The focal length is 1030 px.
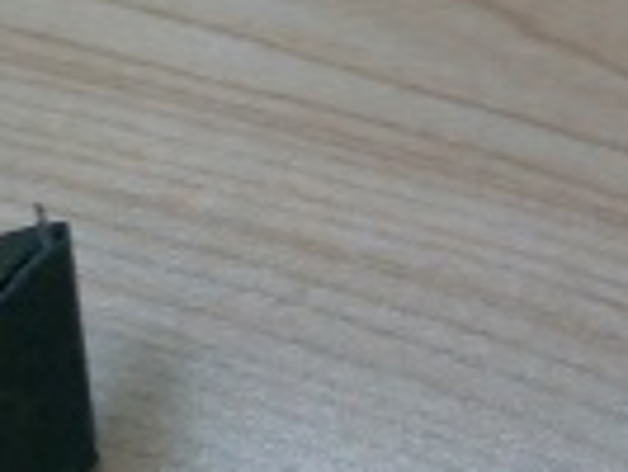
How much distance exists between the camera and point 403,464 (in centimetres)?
9.7

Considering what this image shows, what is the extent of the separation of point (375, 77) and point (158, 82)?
0.081ft

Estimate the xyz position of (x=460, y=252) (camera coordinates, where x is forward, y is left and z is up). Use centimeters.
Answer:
(10.5, -1.5, -0.2)

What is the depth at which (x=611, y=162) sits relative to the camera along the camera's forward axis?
10.7cm

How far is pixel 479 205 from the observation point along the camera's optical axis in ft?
0.351

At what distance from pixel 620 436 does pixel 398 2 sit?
0.056 meters

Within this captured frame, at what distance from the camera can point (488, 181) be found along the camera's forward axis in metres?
0.108

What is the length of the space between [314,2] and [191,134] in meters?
0.022

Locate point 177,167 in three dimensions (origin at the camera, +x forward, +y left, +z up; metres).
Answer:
(0.114, 0.014, 0.007)

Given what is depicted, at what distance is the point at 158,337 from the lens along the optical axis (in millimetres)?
106

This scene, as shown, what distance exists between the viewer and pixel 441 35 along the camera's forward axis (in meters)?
0.117

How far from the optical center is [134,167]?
0.115m

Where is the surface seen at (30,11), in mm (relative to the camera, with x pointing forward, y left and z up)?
(126, 33, 27)

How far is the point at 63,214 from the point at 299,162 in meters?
0.025

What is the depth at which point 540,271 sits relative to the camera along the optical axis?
0.103m

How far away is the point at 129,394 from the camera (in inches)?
4.09

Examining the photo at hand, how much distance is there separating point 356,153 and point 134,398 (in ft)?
0.112
